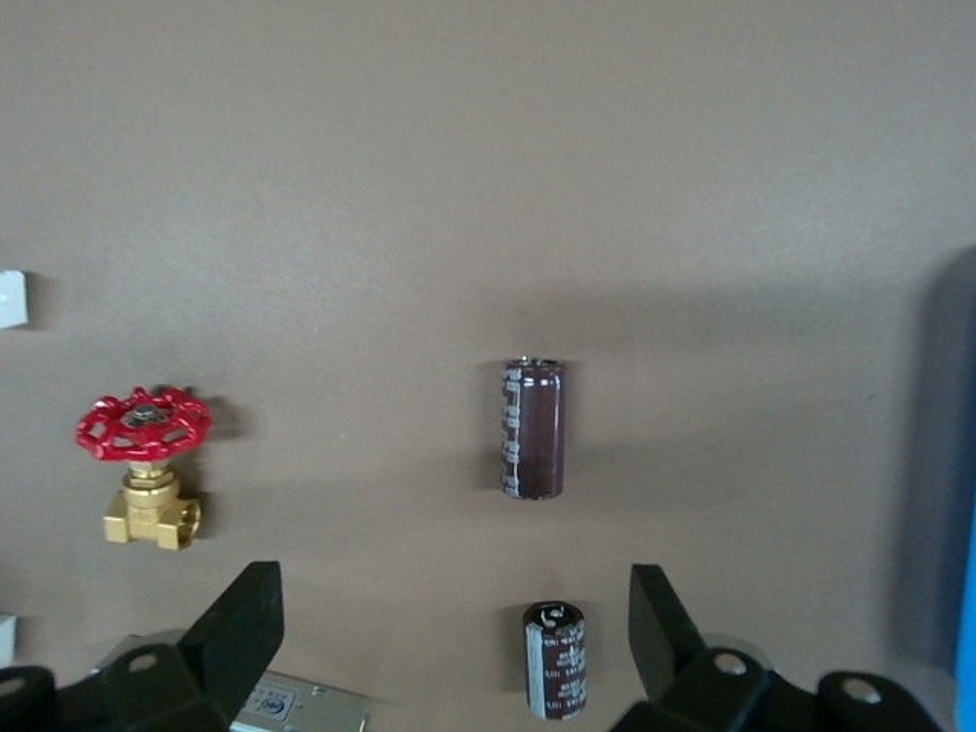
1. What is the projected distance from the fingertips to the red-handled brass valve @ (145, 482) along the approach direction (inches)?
4.0 in
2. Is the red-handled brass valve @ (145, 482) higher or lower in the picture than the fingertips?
higher
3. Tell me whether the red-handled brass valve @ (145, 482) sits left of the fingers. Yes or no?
yes
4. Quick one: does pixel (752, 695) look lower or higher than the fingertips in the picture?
lower
